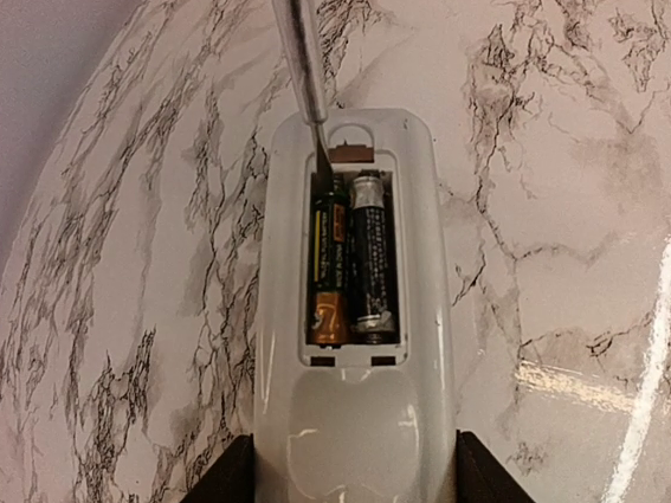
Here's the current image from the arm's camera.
does point column 460, row 249 sit further than 500 mm away from the lens
Format: JSON
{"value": false}
Looking at this photo, what's the depth of point column 347, row 72? (Unit: mm) Format: JSON
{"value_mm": 251}
What depth would a depth sensor at the camera report for point column 230, row 491? (Unit: mm) Format: JSON
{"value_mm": 71}
Work out how far point column 376, row 410 is from the camera's viewpoint. (Unit: mm) Format: JSON
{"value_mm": 82}
